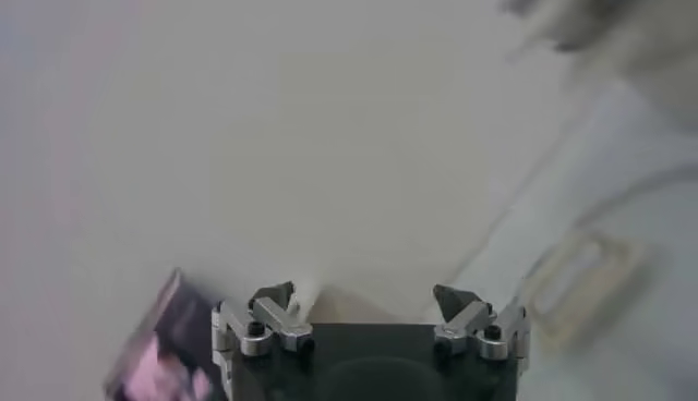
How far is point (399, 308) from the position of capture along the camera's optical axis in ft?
2.391

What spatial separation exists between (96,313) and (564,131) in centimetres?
97.3

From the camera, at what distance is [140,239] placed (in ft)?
2.412

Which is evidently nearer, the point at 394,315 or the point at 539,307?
the point at 539,307

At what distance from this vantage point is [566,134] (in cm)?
56.7

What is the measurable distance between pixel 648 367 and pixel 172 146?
2.483 ft

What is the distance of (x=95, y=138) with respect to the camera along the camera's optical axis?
714 mm

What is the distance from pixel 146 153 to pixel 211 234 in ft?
0.671

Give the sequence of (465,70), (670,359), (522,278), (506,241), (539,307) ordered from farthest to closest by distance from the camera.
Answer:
(465,70) → (506,241) → (522,278) → (539,307) → (670,359)

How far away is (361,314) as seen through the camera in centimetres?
74.2

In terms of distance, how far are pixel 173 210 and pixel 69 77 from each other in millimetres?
332

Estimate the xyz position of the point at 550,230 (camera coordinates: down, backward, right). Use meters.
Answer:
(0.032, -0.482, 0.271)

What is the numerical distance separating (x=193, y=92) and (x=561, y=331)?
2.293 ft

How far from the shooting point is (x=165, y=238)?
733 mm

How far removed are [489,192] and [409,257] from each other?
0.198 meters

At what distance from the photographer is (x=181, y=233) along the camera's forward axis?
2.397 ft

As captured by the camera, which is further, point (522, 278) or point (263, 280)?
point (263, 280)

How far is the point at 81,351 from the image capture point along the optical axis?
2.533 ft

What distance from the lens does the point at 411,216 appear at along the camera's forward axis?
709 millimetres

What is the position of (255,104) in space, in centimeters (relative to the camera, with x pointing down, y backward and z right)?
(-19.5, -68.5, -17.8)

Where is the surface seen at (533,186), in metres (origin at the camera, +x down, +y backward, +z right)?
(-0.032, -0.592, 0.305)

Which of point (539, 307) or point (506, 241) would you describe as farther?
point (506, 241)

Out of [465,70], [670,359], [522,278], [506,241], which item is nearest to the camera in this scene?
[670,359]
